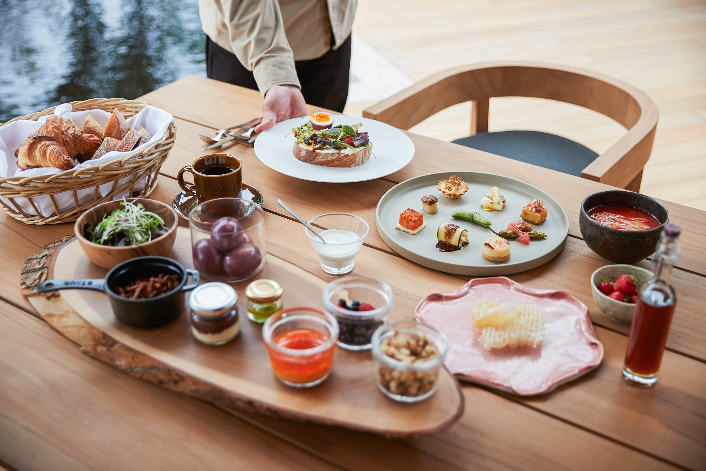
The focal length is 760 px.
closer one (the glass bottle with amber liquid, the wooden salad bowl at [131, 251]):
the glass bottle with amber liquid
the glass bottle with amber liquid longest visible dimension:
7 inches
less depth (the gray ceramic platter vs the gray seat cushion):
the gray ceramic platter
